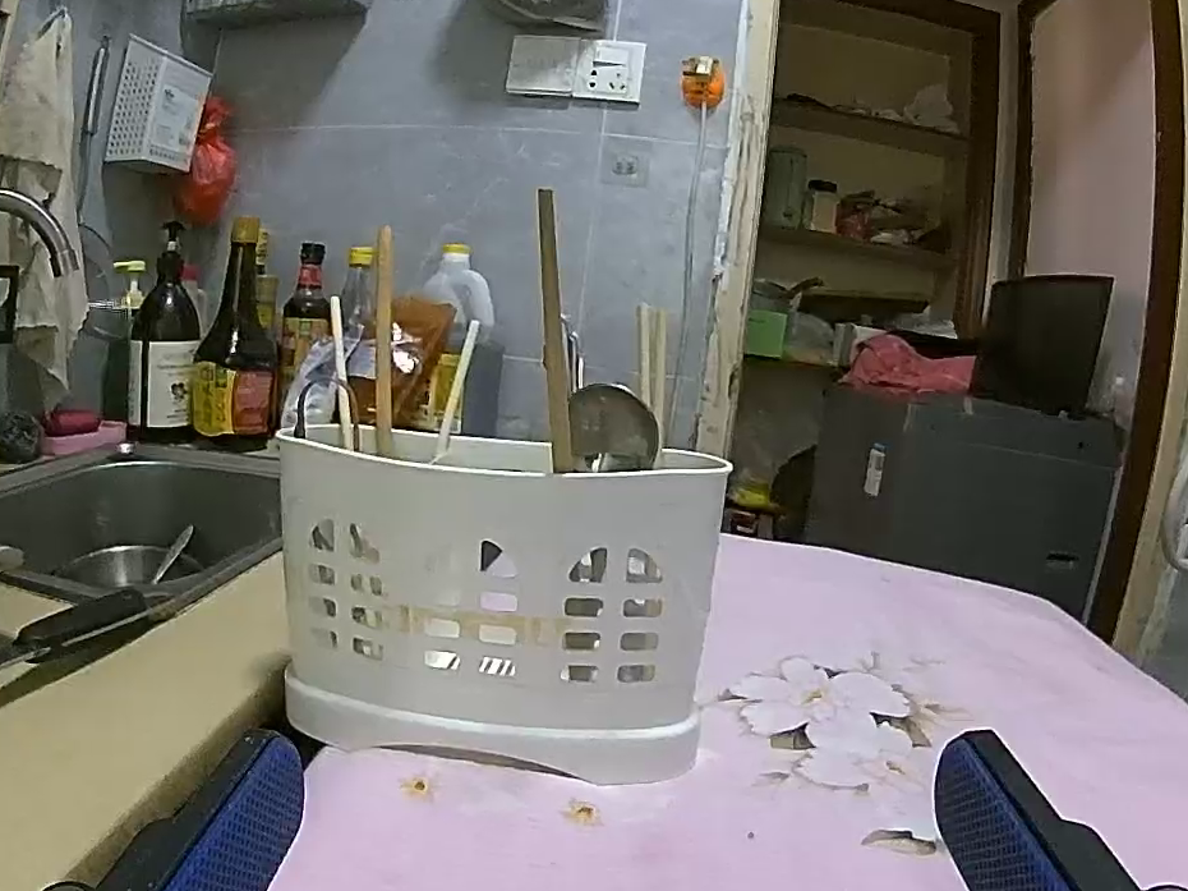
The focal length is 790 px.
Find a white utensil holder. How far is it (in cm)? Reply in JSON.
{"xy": [496, 604], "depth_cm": 29.4}
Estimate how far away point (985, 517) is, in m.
1.353
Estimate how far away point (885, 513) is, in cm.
137.6
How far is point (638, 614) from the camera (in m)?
0.300
